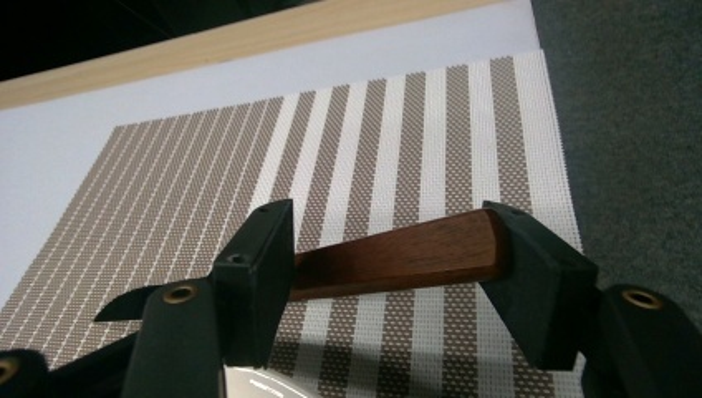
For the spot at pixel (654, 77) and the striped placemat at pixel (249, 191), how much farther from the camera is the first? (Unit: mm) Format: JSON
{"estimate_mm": 773}
